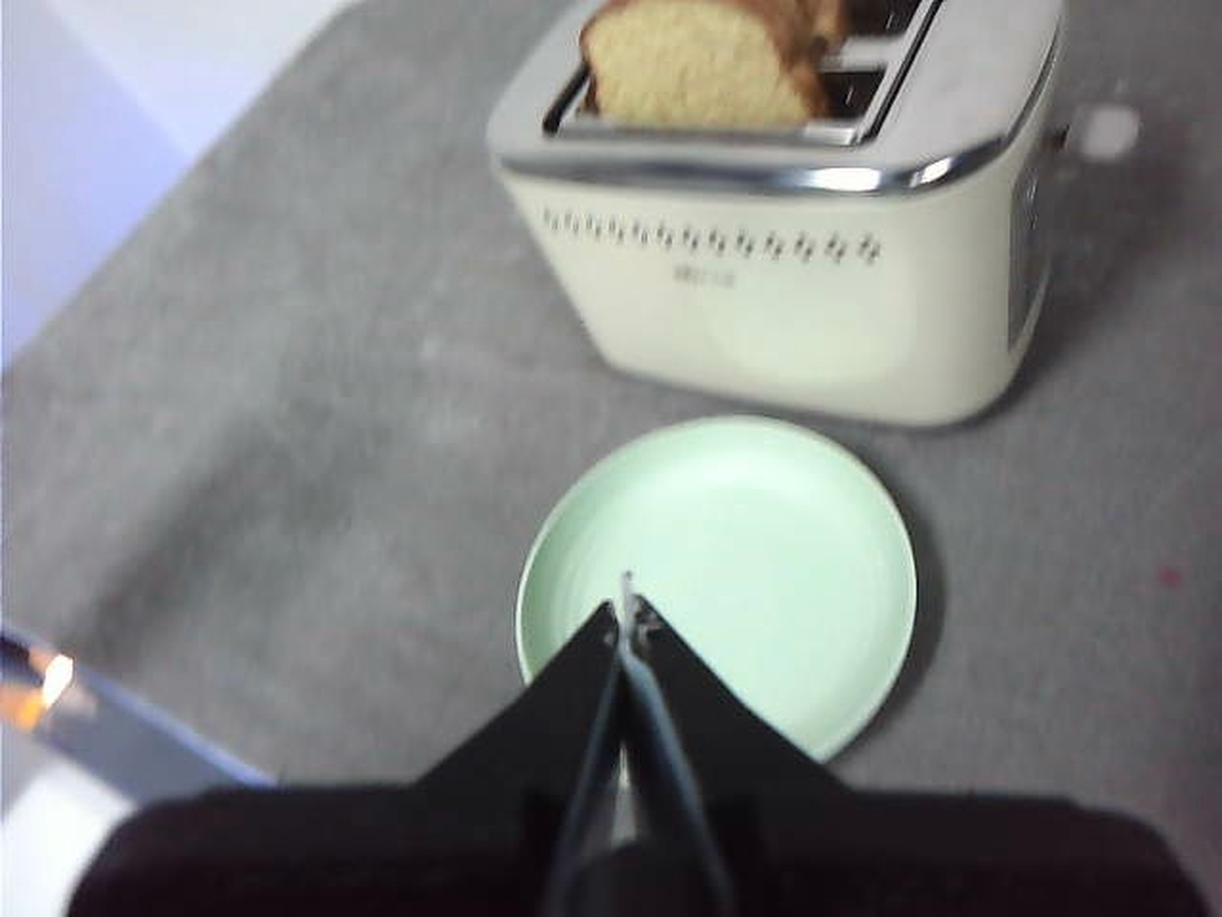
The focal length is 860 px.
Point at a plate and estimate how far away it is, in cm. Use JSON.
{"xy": [736, 556], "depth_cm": 44.8}
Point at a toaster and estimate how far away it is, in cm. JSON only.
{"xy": [802, 289], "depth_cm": 37.5}
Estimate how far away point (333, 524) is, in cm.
55.2
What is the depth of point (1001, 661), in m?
0.381
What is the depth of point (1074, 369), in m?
0.447
